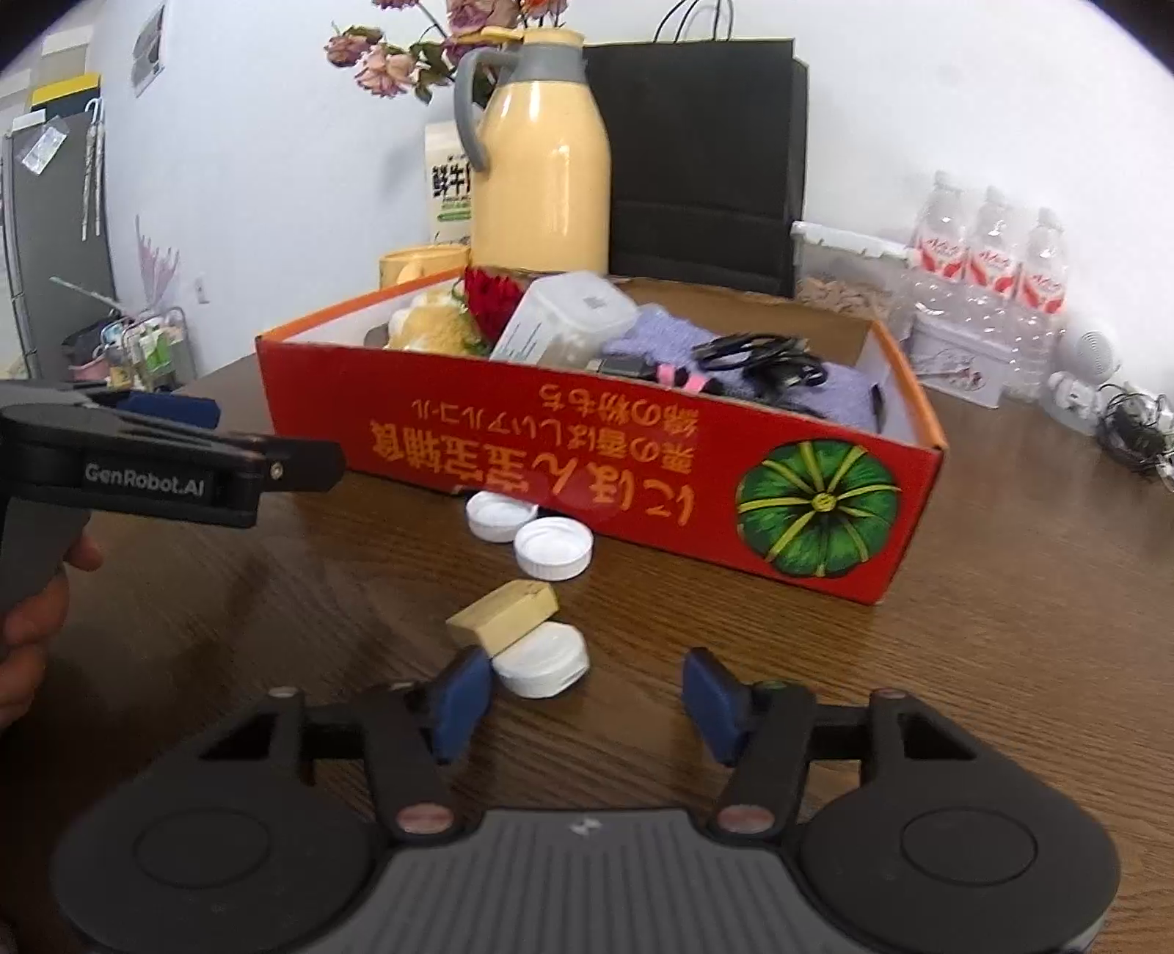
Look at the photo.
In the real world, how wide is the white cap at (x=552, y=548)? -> The white cap at (x=552, y=548): about 2.9 centimetres.
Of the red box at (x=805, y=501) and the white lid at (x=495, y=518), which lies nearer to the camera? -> The red box is closer to the camera.
